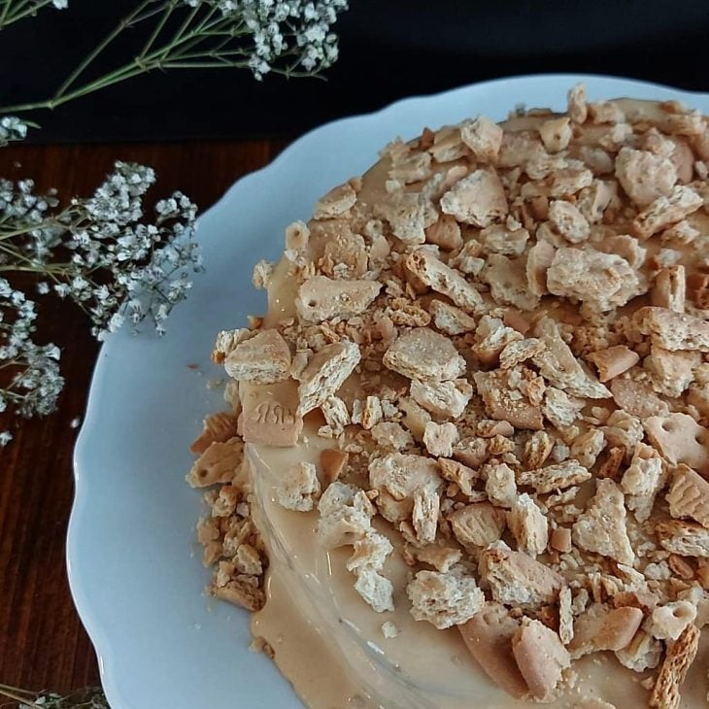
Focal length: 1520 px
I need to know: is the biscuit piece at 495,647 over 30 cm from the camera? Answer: yes
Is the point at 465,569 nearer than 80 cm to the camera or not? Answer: yes
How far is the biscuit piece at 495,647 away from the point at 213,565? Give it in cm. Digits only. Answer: 11.2
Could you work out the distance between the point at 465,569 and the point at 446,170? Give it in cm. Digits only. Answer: 14.0
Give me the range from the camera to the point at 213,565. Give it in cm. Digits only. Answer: 48.6
